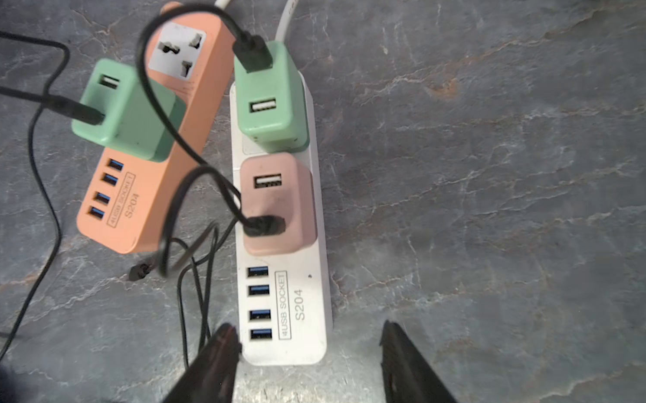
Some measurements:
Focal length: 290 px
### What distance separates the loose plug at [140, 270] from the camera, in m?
0.197m

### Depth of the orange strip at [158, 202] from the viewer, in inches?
7.2in

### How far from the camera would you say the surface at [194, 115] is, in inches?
7.3in

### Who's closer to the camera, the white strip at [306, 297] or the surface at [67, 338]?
The white strip at [306, 297]

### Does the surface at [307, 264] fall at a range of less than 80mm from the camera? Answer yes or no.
No

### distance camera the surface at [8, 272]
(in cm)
22.1cm

